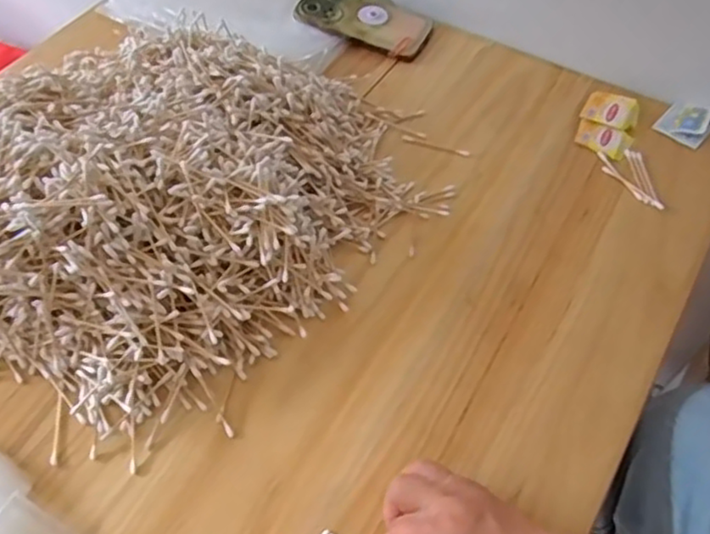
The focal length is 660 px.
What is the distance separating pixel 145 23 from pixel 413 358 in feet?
1.760

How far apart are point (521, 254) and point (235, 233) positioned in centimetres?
26.6

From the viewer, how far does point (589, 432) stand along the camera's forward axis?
1.709 ft

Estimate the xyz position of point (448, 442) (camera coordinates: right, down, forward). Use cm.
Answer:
(7.3, 13.7, 51.7)

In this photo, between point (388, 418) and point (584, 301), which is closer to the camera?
point (388, 418)

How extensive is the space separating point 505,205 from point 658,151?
173 mm

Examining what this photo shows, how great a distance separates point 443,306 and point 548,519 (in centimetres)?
19.0

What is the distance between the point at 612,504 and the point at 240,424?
0.329 meters

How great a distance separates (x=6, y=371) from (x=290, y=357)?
239 millimetres

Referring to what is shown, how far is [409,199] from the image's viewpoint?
0.642m

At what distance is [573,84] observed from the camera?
2.417 ft

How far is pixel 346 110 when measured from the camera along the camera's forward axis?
26.59 inches

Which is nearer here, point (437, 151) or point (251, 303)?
point (251, 303)

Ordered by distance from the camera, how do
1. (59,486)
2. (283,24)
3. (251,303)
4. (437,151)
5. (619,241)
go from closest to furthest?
(59,486) → (251,303) → (619,241) → (437,151) → (283,24)

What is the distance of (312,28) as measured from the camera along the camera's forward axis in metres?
0.776

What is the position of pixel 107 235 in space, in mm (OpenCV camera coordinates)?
(-199, -25, 521)

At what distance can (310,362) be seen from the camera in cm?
55.1

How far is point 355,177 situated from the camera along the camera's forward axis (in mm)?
650

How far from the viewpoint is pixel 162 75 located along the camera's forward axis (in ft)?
2.049

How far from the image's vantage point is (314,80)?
0.685 meters

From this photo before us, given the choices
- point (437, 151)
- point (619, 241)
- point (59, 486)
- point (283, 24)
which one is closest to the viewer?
point (59, 486)

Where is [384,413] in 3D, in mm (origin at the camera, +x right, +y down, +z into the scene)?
(23, 117, 526)

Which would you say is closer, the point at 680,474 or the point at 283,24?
the point at 680,474
